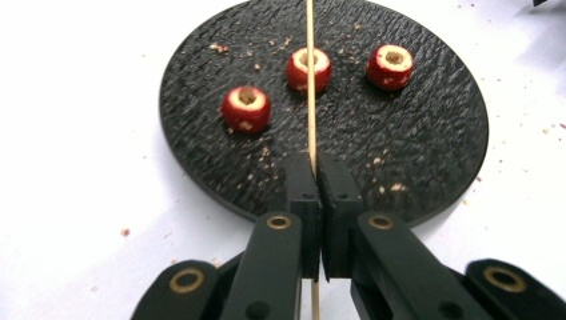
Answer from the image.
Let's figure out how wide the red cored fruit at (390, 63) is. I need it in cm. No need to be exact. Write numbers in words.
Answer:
Three centimetres
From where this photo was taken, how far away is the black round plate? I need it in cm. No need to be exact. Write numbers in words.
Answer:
Eighteen centimetres
